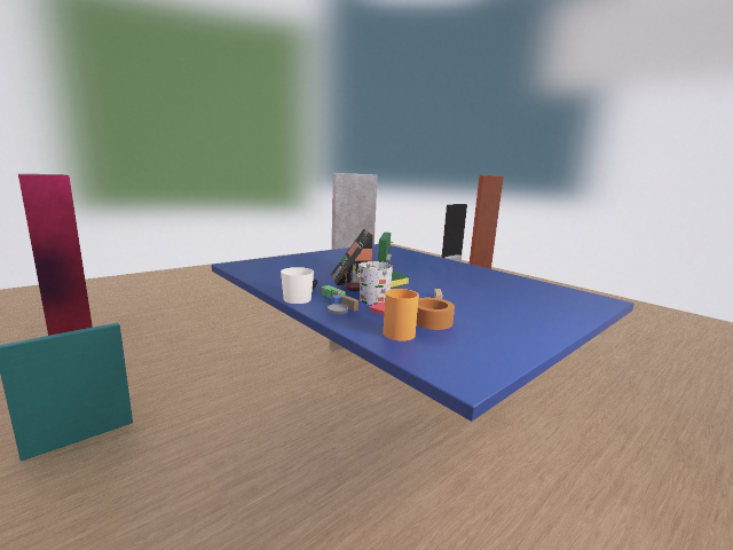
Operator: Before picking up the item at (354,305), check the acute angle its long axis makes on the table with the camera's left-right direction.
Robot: 46°
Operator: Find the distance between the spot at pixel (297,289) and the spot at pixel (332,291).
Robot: 0.113 metres
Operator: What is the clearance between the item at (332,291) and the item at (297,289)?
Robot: 0.041 metres
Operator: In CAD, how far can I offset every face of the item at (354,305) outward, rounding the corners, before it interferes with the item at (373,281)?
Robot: 0.051 metres
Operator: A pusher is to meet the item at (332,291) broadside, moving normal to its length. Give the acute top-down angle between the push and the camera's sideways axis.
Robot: 45°
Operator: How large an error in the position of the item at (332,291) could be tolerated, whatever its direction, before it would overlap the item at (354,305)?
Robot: 0.038 metres
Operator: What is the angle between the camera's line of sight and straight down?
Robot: 75°
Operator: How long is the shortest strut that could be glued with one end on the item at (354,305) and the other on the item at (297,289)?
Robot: 0.097 metres
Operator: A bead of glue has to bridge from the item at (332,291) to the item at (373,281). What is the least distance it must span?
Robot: 0.042 metres
